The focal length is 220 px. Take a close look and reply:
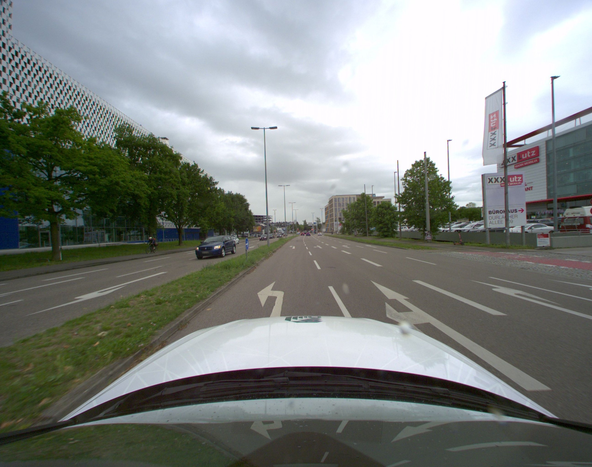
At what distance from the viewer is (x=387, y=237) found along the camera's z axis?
129 feet

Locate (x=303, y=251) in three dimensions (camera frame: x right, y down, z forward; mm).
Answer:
(276, 1583, 18808)

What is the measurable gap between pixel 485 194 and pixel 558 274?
11738mm

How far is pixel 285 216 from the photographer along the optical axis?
4992 cm

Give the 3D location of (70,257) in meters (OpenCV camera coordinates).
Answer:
(-21.17, 2.31, 20.43)

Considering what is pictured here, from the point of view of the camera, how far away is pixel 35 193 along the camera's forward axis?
14.4 meters

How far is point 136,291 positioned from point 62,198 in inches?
702

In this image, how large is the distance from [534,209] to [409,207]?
73428mm

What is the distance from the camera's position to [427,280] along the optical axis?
695 cm

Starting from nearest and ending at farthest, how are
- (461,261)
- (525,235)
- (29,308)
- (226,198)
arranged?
(29,308) < (461,261) < (525,235) < (226,198)

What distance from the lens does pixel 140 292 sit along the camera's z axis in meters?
5.23

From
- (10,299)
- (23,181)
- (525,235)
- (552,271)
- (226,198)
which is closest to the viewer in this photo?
(10,299)

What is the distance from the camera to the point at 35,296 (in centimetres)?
623

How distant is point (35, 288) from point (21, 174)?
1425cm

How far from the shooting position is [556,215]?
18489mm

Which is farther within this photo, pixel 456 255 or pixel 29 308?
pixel 456 255

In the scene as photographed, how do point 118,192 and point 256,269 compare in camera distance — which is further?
point 118,192

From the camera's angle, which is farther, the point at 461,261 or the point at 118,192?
the point at 118,192

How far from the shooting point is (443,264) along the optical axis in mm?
10298

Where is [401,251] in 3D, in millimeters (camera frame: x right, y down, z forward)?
(7719, 1488, 16922)

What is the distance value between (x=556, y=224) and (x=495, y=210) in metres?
6.51

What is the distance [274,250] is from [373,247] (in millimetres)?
10284

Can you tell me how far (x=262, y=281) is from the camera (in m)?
6.95
